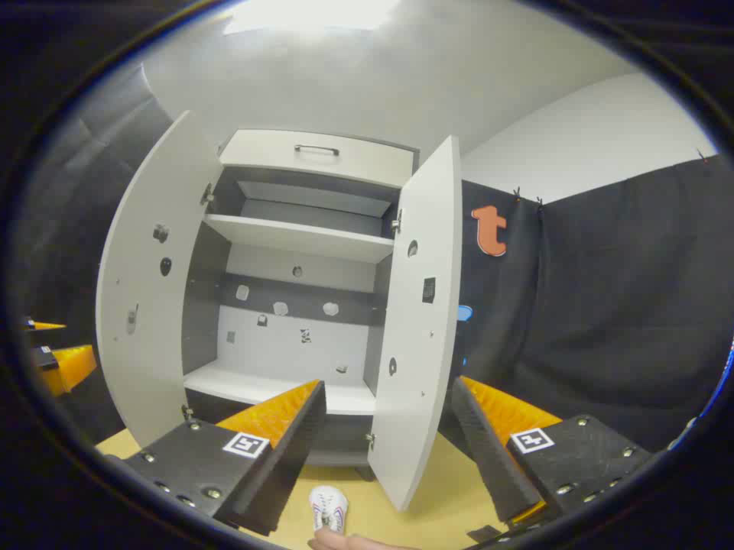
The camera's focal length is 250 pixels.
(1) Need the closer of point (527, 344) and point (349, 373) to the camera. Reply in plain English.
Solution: Point (349, 373).
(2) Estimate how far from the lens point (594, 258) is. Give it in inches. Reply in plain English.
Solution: Point (594, 258) sits about 28.6 in away.
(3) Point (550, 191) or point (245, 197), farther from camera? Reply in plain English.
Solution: The more distant is point (550, 191).
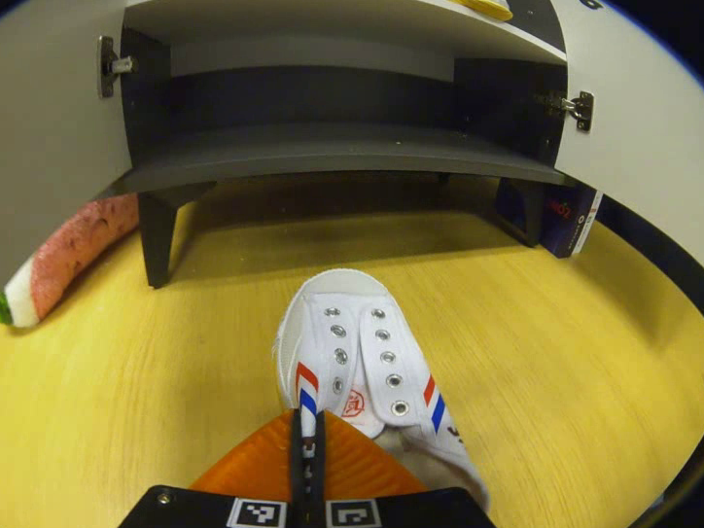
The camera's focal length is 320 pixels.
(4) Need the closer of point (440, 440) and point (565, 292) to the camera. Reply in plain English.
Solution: Point (440, 440).
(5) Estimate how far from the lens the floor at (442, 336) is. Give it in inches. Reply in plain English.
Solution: The floor at (442, 336) sits about 9.5 in away.
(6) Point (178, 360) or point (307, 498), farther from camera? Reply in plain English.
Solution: The more distant is point (178, 360).
